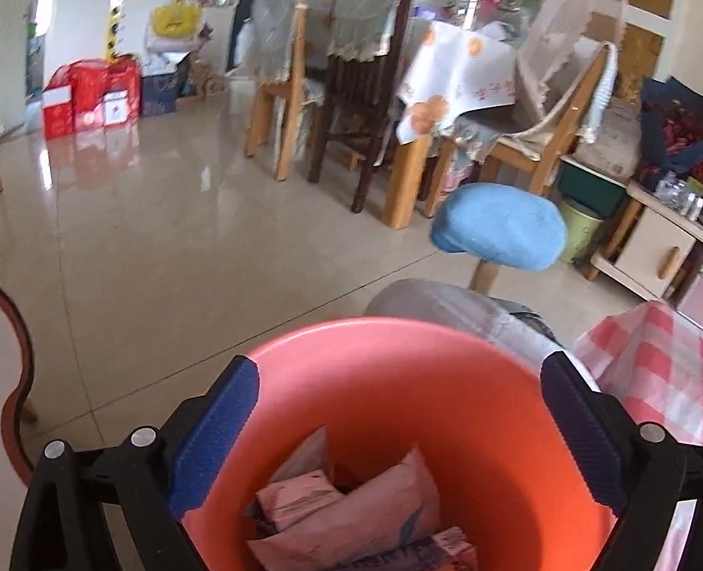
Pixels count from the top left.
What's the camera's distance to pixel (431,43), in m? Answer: 0.95 meters
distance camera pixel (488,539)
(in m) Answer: 0.20 meters
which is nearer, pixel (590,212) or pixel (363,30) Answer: pixel (363,30)
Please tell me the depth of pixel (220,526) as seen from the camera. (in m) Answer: 0.17 meters
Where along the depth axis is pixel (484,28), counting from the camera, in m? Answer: 0.99 meters
